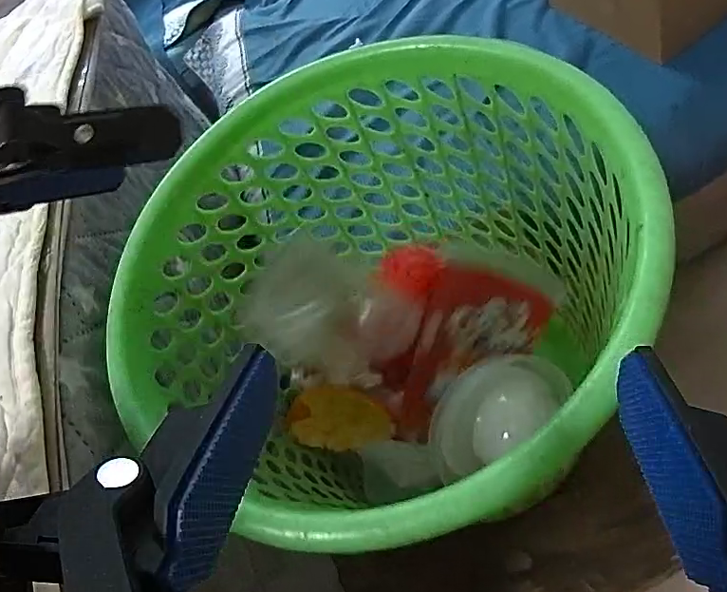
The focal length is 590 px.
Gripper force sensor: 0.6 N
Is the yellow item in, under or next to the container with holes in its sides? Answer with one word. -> In
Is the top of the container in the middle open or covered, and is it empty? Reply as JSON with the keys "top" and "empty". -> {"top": "open", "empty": false}
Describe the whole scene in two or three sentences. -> A green plastic basket with holes in its sides holds a jumble of items, including something red, something yellow and some clear or whitish plastic. Blue fabric lies behind it and grey and cream quilted fabric is on the left. Parts of a gripper with blue pads show at the edges of the view.
Find the depth of pixel (x=521, y=537). Report lengths in inches. -> 15.0 inches
Which is the more faraway one, pixel (x=718, y=74) or the green basket located at (x=643, y=198)? -> pixel (x=718, y=74)
What is the depth value of pixel (x=121, y=308)? Report lengths in inches. -> 11.1 inches
What's the camera's distance to the point located at (x=672, y=9)? Report lengths in inches. -> 20.9 inches
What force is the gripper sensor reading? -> The gripper force sensor reads 0.6 N.
